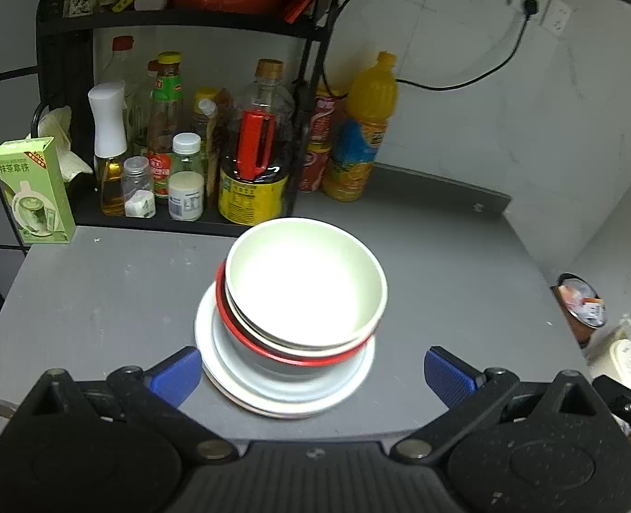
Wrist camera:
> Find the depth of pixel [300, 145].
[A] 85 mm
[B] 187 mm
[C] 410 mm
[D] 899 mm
C
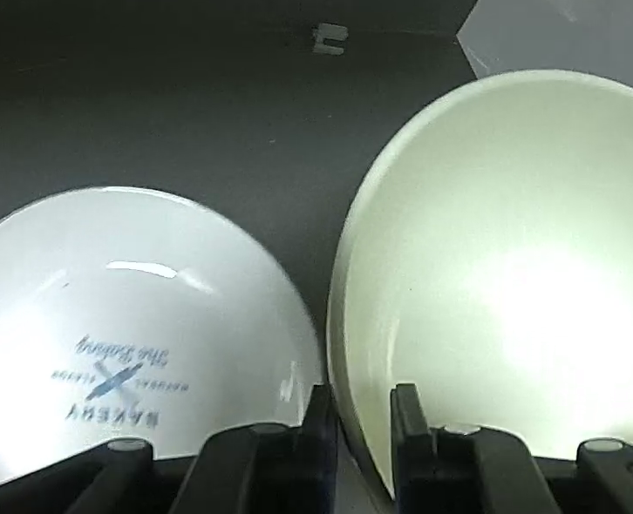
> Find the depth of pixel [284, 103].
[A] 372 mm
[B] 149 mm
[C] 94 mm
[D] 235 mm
A
